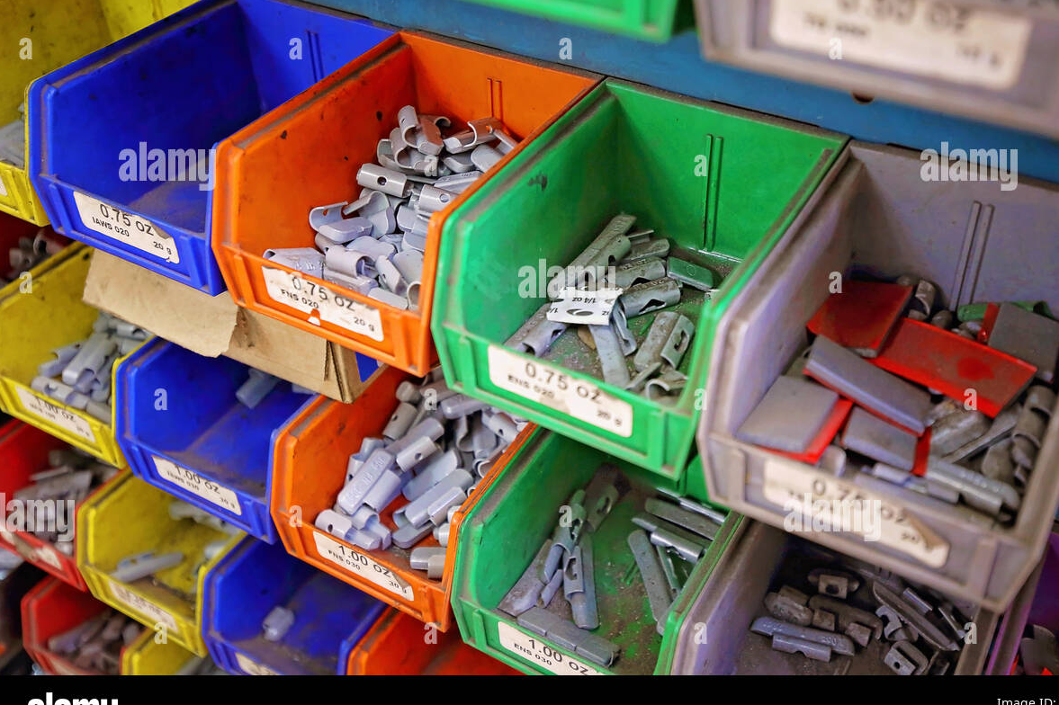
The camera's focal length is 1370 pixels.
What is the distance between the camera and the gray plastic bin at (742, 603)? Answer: 20.5 inches
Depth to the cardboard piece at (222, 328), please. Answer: 22.8 inches
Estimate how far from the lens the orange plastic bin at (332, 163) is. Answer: 21.7 inches
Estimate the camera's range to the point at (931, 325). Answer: 18.8 inches
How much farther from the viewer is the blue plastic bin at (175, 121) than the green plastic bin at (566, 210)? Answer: 3.3 inches
